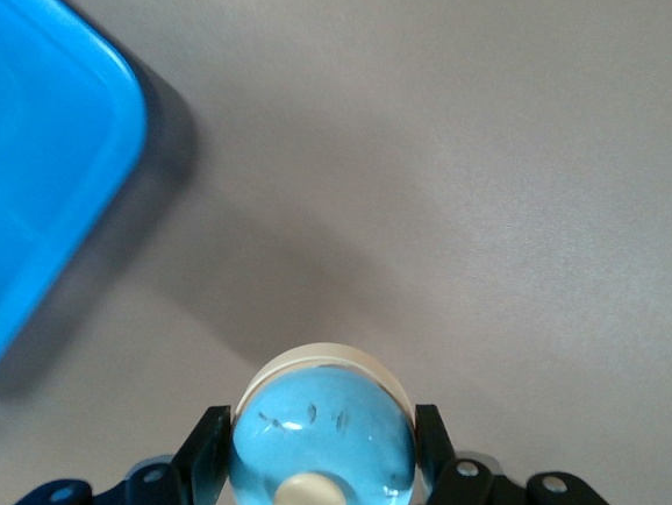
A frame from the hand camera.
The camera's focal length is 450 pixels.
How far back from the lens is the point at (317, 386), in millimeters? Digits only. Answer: 131
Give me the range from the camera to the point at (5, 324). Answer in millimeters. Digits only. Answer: 231
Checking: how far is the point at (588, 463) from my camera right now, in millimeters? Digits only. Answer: 240
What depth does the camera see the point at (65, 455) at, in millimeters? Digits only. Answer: 278
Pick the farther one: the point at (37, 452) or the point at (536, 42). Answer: point at (37, 452)
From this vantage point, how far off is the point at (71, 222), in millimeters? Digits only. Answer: 218
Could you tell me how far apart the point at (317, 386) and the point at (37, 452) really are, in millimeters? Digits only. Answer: 247
